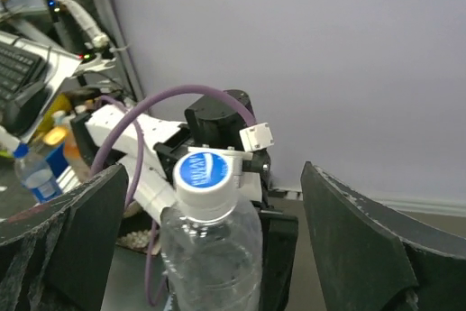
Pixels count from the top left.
### i need the depth for the cap at (x=206, y=194)
Approximately 6.7 inches.

### i need the depth for the bottle at (x=210, y=236)
Approximately 7.4 inches.

### What's the minimum gripper opening that fits around the cap at (x=206, y=194)?
Around 1.1 inches across.

